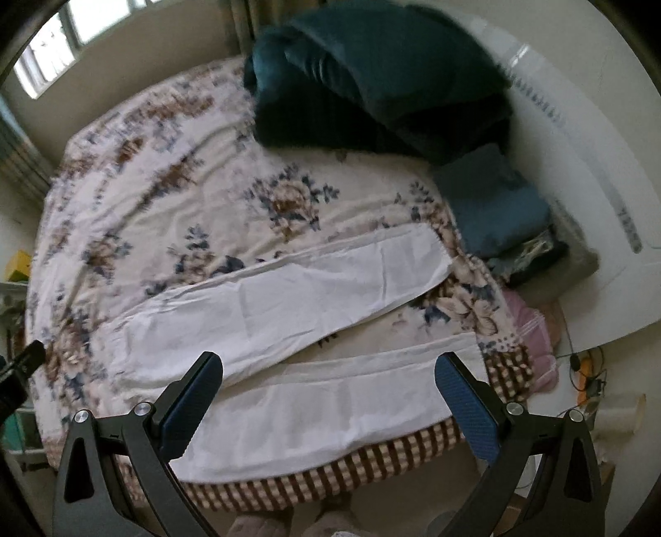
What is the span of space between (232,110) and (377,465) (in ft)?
3.461

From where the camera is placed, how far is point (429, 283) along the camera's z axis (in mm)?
504

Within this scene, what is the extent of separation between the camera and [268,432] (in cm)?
39.0

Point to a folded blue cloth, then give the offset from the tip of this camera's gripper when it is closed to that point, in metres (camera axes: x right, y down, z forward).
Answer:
[496,207], offset (0.401, -0.212, 0.367)

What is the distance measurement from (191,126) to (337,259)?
0.692 meters

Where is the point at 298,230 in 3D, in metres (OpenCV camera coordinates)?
(-0.067, -0.107, 0.538)

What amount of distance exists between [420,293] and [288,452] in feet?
1.324

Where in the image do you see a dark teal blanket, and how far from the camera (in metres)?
(372, 83), 0.417 metres

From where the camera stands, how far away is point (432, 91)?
1.325ft

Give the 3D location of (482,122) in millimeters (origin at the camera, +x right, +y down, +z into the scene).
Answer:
(401, -414, 479)

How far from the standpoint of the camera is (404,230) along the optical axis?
548 mm

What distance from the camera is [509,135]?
1.766 ft

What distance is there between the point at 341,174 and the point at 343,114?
0.538 feet

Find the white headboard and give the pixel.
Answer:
(599,186)

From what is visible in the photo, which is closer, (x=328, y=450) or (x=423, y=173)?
(x=328, y=450)

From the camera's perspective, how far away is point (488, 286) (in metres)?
0.504

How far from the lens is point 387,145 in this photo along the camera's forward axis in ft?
1.936

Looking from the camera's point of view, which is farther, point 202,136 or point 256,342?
point 202,136

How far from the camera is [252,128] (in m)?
0.646
